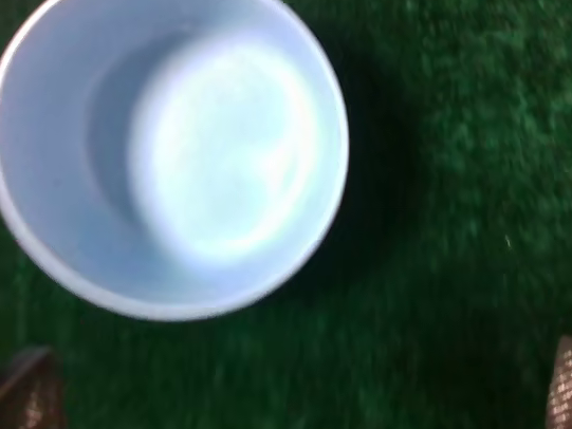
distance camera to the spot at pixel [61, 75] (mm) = 228
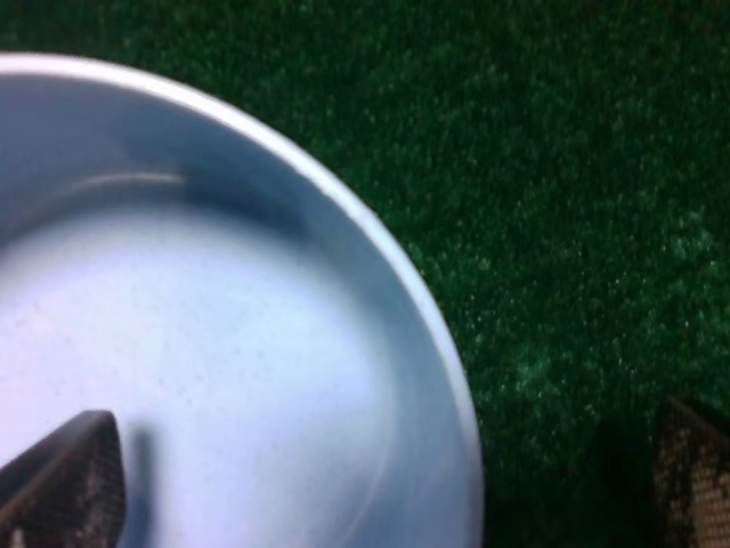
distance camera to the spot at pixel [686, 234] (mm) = 148
